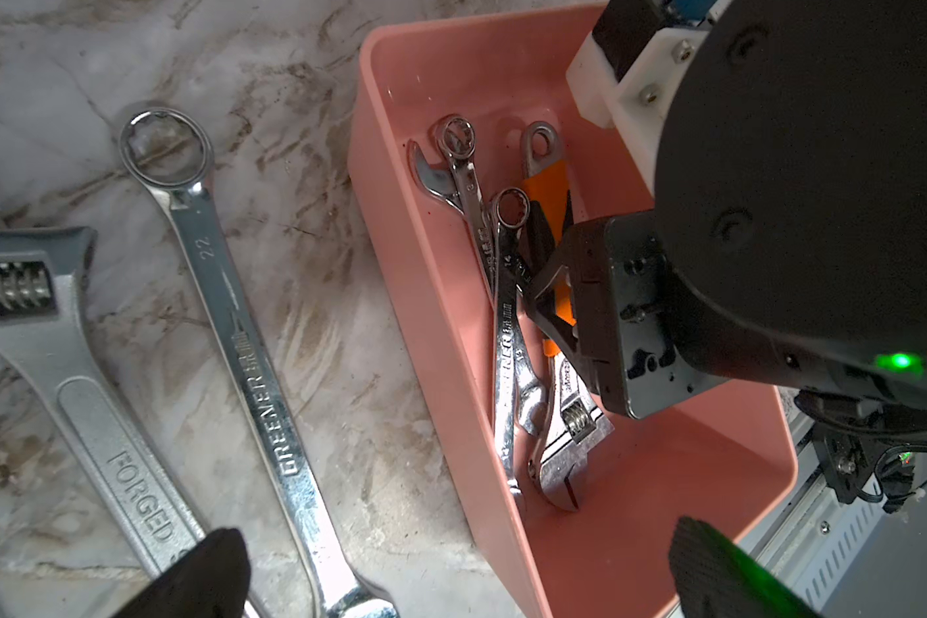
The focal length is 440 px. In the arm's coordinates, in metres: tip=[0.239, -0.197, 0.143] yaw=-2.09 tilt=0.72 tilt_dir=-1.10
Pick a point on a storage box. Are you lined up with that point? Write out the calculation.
Storage box: pixel (706, 459)
Where the gripper would land if lowered straight down: (343, 437)
Gap right in the picture ≈ 0.191 m
Gap up in the picture ≈ -0.019 m
Picture right, in the arm's axes = (cos(yaw), sin(yaw)) = (cos(-2.09), sin(-2.09)) = (-0.496, -0.868)
Picture up, in the arm's axes = (-sin(yaw), cos(yaw)) = (0.868, -0.496)
Move = gap right × picture right + gap up × picture up = 0.191 × (-0.496, -0.868) + (-0.019) × (0.868, -0.496) = (-0.111, -0.156) m
New position = tip + move = (0.239, -0.197) + (-0.111, -0.156) = (0.128, -0.353) m
Distance to move = √((-0.111)² + (-0.156)²) = 0.191 m
Lined up (within 0.02 m)? 0.191 ≥ 0.02, so no
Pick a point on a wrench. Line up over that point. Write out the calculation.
Wrench: pixel (356, 611)
Where the gripper would land if lowered straight down: (343, 437)
Gap right in the picture ≈ 0.007 m
Gap up in the picture ≈ -0.072 m
Picture right, in the arm's axes = (cos(yaw), sin(yaw)) = (cos(-2.09), sin(-2.09)) = (-0.496, -0.868)
Picture up, in the arm's axes = (-sin(yaw), cos(yaw)) = (0.868, -0.496)
Move = gap right × picture right + gap up × picture up = 0.007 × (-0.496, -0.868) + (-0.072) × (0.868, -0.496) = (-0.066, 0.030) m
New position = tip + move = (0.239, -0.197) + (-0.066, 0.030) = (0.173, -0.167) m
Distance to move = √((-0.066)² + 0.030²) = 0.072 m
Lined up already (within 0.02 m)? 0.072 ≥ 0.02, so no
